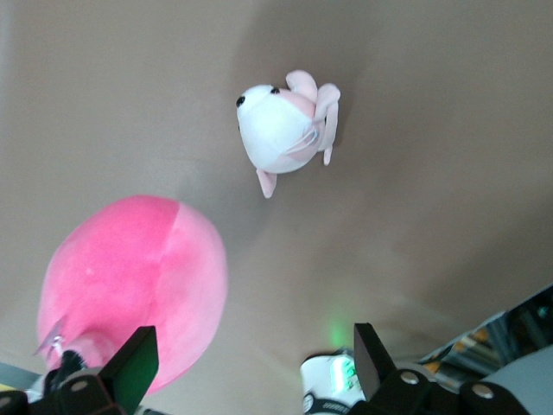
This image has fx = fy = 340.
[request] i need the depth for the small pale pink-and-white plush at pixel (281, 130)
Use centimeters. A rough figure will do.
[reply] 38 centimeters
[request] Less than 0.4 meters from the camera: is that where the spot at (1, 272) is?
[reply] No
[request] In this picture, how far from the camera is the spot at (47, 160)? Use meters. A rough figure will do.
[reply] 0.63 meters
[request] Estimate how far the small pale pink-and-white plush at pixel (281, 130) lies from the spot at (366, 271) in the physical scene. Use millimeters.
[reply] 444 millimeters
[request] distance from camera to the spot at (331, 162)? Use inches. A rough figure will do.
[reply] 23 inches
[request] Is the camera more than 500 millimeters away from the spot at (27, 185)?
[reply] Yes
